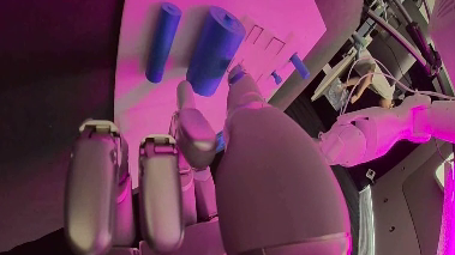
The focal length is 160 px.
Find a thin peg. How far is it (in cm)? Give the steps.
Location: (163, 41)
Opposite edges: (149, 80), (173, 5)
Apparent size = √((173 - 149)² + (80 - 5)²) = 79 px
True size ≈ 4.9 cm
Distance = focal length × true size / apparent size = 160 × 4.9 / 79 = 9.9 cm
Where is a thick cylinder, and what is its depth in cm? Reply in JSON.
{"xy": [216, 49], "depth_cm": 11.4}
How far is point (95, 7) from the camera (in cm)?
6.8
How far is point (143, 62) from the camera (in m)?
0.117
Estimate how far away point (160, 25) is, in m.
0.091
